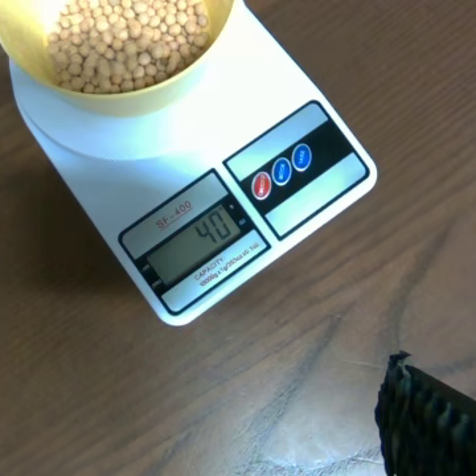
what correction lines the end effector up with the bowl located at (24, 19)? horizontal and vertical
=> I'd say 78 mm to the left and 77 mm up.
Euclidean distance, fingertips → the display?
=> About 151 mm straight-line.
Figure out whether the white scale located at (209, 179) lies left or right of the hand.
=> Hmm, right.
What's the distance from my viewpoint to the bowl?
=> Around 213 mm.
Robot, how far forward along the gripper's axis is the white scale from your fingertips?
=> 162 mm or so.
